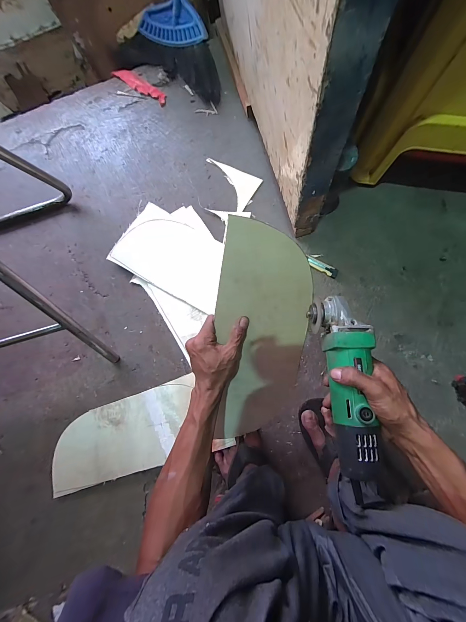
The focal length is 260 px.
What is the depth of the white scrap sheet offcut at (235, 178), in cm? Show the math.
Opposite edges: (206, 160), (262, 183)
Actual size ~ 14.9 cm
Size in pixels = sqrt((262 - 206)**2 + (183 - 160)**2) = 61 px
Depth = focal length * actual size / size in pixels = 260 * 14.9 / 61 = 63.5 cm
